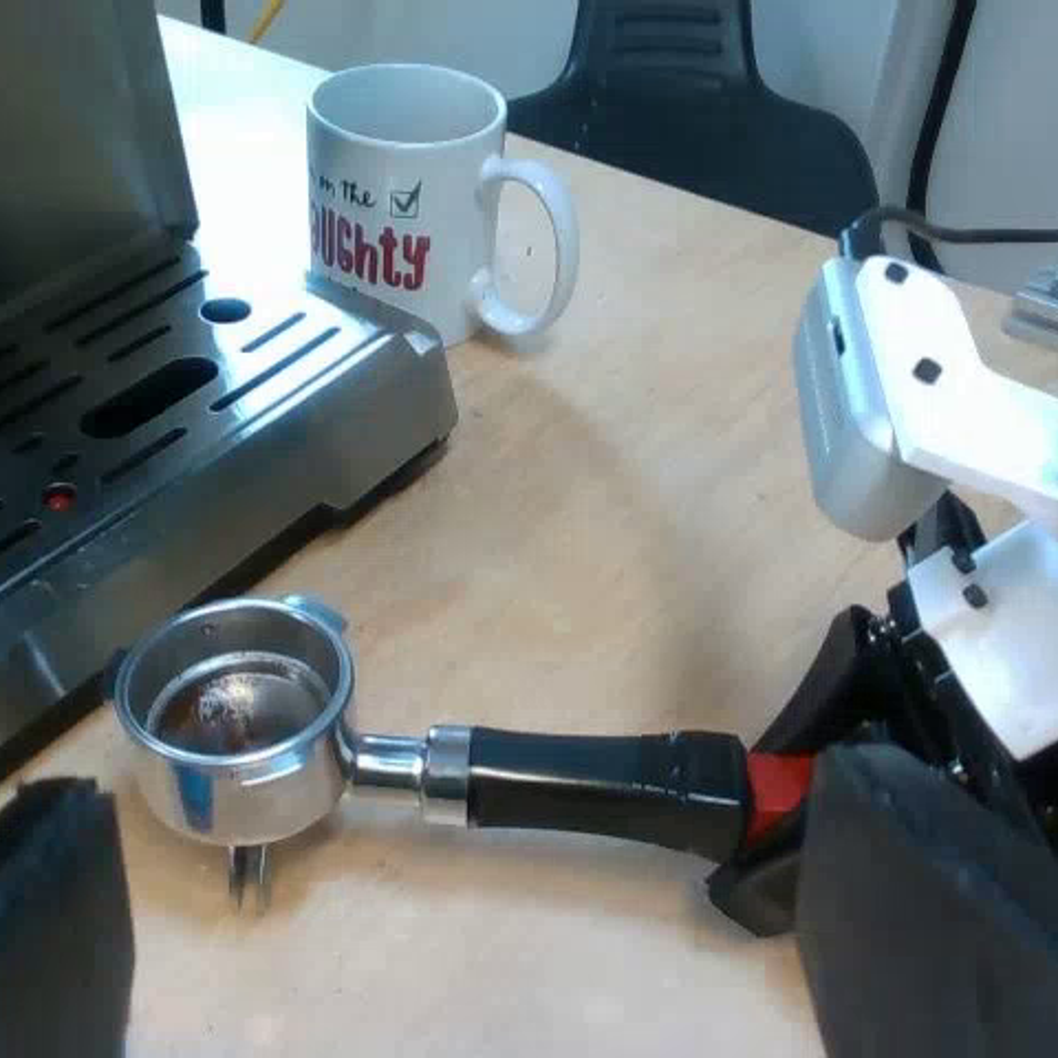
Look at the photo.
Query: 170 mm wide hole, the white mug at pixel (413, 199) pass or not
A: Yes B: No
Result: A
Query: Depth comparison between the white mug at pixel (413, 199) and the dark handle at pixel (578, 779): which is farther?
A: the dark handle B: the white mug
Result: B
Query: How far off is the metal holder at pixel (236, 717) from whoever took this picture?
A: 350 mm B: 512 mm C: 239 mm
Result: A
